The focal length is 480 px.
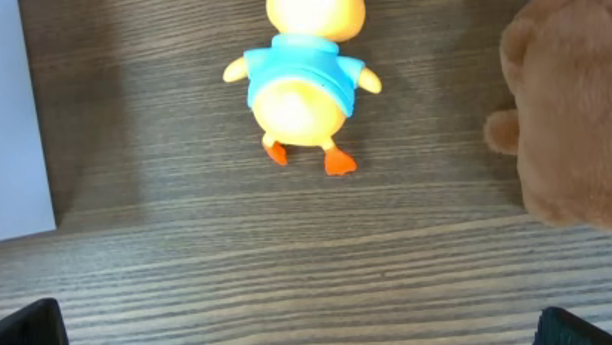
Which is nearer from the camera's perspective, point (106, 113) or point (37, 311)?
point (37, 311)

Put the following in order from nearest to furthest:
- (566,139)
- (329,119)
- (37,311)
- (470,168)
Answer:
(37,311), (566,139), (329,119), (470,168)

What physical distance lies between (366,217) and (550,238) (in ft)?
0.318

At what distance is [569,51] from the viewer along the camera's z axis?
7.47 inches

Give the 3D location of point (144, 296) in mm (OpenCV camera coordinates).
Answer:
(-92, 71, 281)

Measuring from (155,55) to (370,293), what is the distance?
18.3cm

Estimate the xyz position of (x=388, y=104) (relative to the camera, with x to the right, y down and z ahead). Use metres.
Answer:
(0.045, -0.037, 0.264)

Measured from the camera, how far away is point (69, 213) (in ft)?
0.939

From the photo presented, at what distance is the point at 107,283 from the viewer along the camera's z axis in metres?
0.283

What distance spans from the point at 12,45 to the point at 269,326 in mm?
220

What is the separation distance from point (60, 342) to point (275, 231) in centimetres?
17.9

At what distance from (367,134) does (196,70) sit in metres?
0.105

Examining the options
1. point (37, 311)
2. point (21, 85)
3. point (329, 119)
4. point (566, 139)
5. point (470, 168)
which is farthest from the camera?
point (21, 85)

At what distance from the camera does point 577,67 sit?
186 millimetres

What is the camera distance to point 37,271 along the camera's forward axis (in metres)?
0.289

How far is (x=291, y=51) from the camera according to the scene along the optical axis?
9.14 inches

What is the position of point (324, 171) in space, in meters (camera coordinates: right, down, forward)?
(0.010, -0.001, 0.268)

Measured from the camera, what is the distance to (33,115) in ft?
0.937

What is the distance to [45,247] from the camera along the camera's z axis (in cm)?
28.8

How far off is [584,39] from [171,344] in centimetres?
25.6

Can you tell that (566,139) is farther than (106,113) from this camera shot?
No

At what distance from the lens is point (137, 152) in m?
0.281
